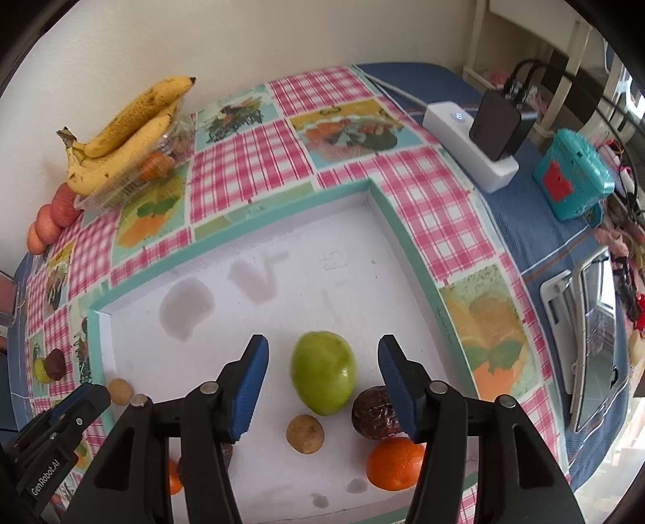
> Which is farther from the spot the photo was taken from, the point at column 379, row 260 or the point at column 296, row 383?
point at column 379, row 260
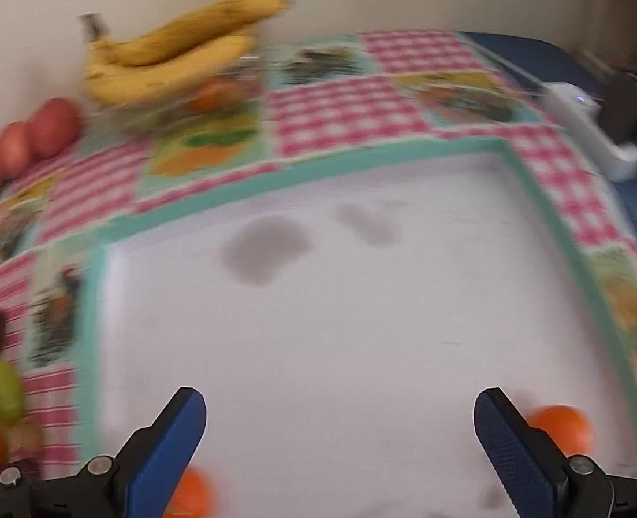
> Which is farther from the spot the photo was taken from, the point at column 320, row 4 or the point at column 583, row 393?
point at column 320, row 4
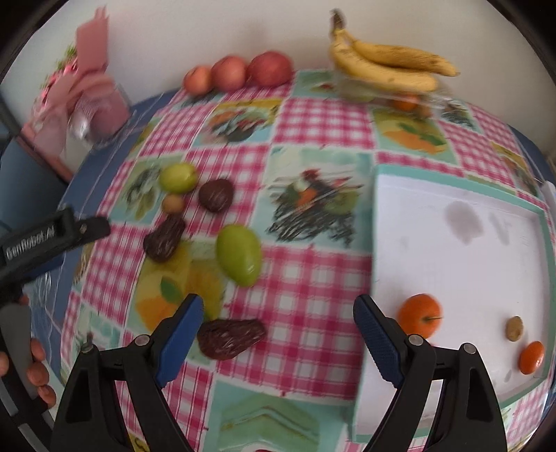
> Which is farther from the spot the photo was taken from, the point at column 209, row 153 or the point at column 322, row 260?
point at column 209, row 153
